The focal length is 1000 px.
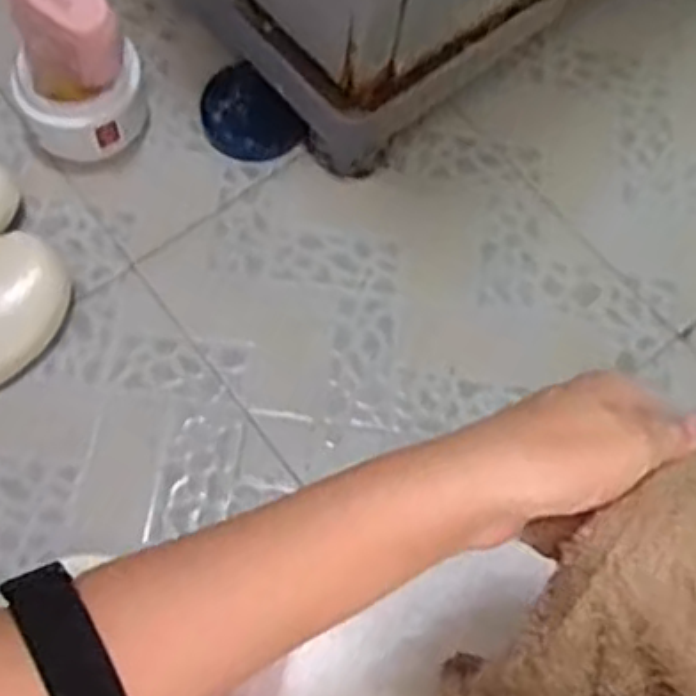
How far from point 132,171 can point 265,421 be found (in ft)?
0.806

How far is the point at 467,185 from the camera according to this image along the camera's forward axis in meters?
0.827

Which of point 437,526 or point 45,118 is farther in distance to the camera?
point 45,118

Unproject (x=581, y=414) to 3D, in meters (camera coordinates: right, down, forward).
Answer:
(0.086, 0.024, 0.379)

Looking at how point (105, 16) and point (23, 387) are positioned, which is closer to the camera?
point (105, 16)

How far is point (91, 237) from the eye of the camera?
79.6 centimetres

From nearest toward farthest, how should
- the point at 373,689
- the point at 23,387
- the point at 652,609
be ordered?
the point at 652,609
the point at 373,689
the point at 23,387

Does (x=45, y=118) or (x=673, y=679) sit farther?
(x=45, y=118)

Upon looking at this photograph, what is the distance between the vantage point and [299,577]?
34.3 centimetres

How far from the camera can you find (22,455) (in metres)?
0.731

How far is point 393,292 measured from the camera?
0.792 m

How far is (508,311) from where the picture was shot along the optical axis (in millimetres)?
800

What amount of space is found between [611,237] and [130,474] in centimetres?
42.3

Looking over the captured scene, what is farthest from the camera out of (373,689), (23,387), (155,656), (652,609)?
(23,387)

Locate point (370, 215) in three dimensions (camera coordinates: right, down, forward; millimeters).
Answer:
(18, -108, 817)

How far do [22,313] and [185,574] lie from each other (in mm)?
440

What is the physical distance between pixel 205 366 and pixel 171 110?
234 millimetres

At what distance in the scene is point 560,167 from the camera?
0.840 m

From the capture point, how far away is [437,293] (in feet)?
2.611

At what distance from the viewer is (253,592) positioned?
338 millimetres

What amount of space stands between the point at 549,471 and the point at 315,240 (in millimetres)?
471

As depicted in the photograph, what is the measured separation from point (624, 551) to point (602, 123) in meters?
0.562

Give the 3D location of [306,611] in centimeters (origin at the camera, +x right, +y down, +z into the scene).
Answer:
(-1.4, 9.0, 34.5)
